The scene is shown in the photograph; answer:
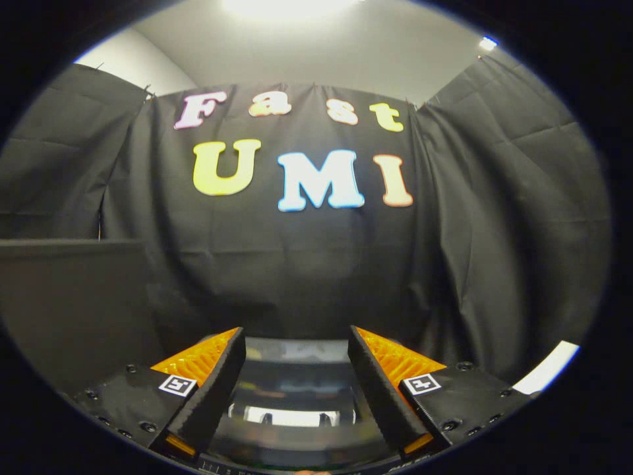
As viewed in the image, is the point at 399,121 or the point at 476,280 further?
the point at 399,121

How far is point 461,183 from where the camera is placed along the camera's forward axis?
0.856 metres

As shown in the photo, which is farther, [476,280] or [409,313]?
[409,313]

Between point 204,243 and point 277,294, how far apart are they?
0.382 m

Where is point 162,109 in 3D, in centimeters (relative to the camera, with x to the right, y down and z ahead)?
(-86.7, -88.1, 78.7)

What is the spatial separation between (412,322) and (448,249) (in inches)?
17.66

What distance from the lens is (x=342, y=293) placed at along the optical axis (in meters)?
0.848

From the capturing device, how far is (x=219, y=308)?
2.501 feet

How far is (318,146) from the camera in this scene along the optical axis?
0.934 m

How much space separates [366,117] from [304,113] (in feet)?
1.194

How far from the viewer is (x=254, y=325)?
2.519 ft

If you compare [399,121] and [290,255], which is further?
[399,121]

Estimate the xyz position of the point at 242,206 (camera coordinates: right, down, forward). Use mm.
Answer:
(-306, -152, 854)

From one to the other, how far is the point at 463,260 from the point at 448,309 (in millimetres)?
254

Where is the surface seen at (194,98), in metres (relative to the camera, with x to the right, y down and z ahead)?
(-0.685, -0.959, 0.855)

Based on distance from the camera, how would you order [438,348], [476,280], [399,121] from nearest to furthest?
[476,280], [438,348], [399,121]

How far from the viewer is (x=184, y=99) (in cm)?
83.6

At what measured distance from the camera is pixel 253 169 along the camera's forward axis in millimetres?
892

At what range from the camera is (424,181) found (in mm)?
1011

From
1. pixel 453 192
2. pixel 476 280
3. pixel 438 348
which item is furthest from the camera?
pixel 453 192

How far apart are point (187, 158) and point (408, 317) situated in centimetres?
137.3

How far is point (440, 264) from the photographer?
0.858 meters

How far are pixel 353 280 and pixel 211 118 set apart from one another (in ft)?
3.818
